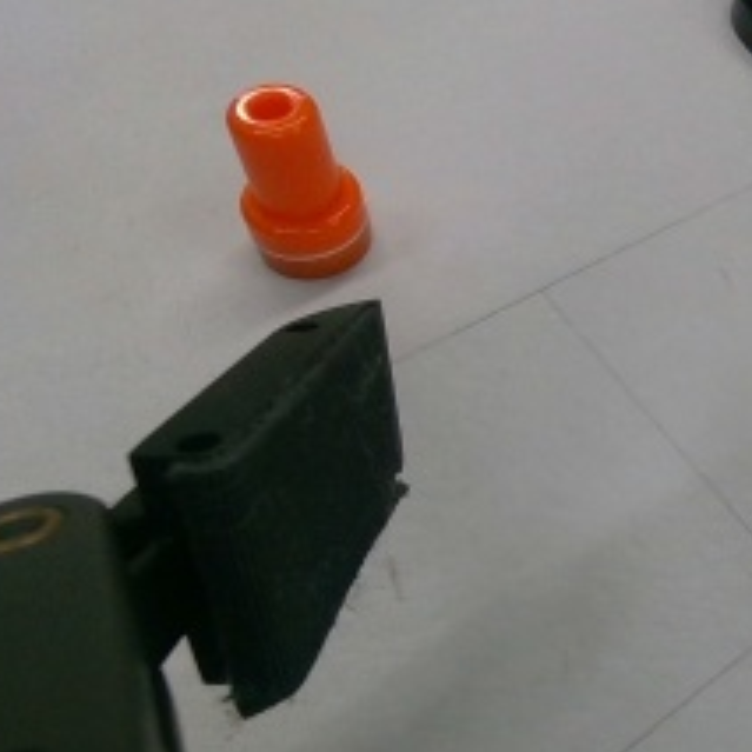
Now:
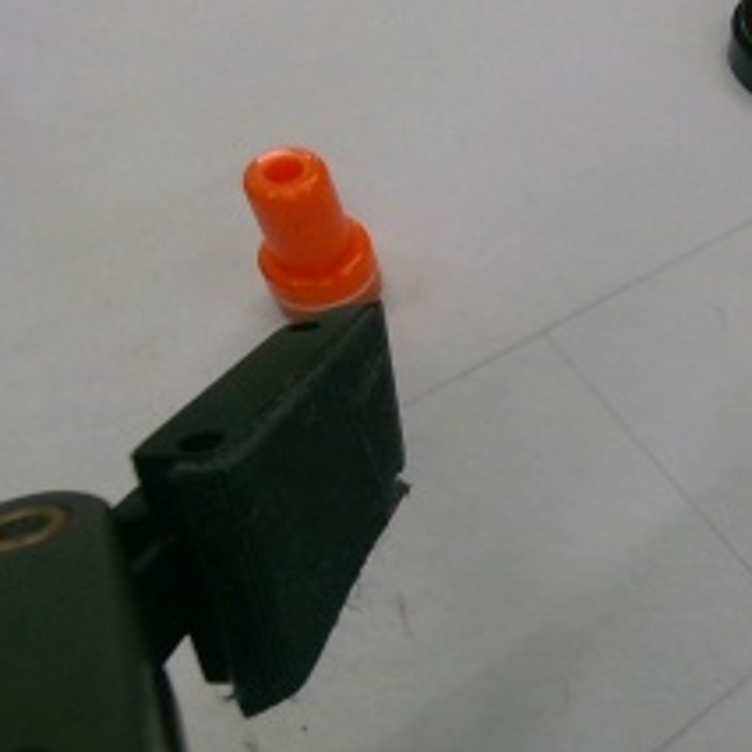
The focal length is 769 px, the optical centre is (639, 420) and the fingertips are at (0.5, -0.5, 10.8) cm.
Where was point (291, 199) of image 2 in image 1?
[277, 140]
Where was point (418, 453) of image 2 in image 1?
[410, 412]
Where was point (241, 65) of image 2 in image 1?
[222, 3]
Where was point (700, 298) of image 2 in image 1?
[704, 259]
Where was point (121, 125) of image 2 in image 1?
[92, 60]
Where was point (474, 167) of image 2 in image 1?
[469, 118]
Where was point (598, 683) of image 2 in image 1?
[599, 650]
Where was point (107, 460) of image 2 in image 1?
[81, 419]
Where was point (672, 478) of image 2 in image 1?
[675, 442]
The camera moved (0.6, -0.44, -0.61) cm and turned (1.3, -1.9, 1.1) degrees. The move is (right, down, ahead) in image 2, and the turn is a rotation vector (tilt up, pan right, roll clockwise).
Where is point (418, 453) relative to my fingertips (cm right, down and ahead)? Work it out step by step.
In image 1: (410, 412)
Lens distortion: small
With the camera's turn undone = (410, 412) rotated by (-1.3, 1.9, -1.1) degrees = (438, 434)
Disparity in x = 438 - 418 = 20 px
Pixels from centre = 438 - 639 = -201 px
Depth = (focal length * move right - pixels from centre * move ahead) / disparity = (769 * 0.6 - (-201) * (-0.61)) / 20 = (461.4 - 122.61) / 20 = 338.79 / 20 = 16.9 cm
Right of the camera = (x - centre x) * depth / focal length = (418 - 639) * 16.9 / 769 = -4.9 cm
Down from the camera = (y - centre y) * depth / focal length = (453 - 420) * 16.9 / 769 = 0.7 cm
From the fingertips = (right, down, depth) - fingertips = (-4.9, 0.7, 16.9) - (0.5, -0.5, 10.8) = (-5.4, 1.2, 6.1) cm
If I closed now, would that point be between the fingertips? no
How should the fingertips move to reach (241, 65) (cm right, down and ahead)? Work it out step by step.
In image 1: (222, 3)
Lens distortion: small
With the camera's turn undone = (222, 3) rotated by (-1.3, 1.9, -1.1) degrees = (252, 40)
Disparity in y = 40 - 65 = -25 px
Pixels from centre = 40 - 420 = -380 px
Depth = (focal length * move down - pixels from centre * move ahead) / disparity = (769 * (-0.44) - (-380) * (-0.61)) / (-25) = (-338.36 - 231.8) / (-25) = -570.16 / (-25) = 22.8 cm
Right of the camera: about -11.9 cm
Down from the camera: about -10.7 cm
From the fingertips = (right, down, depth) - fingertips = (-11.9, -10.7, 22.8) - (0.5, -0.5, 10.8) = (-12.4, -10.2, 12.0) cm
If I closed now, would that point be between the fingertips? no
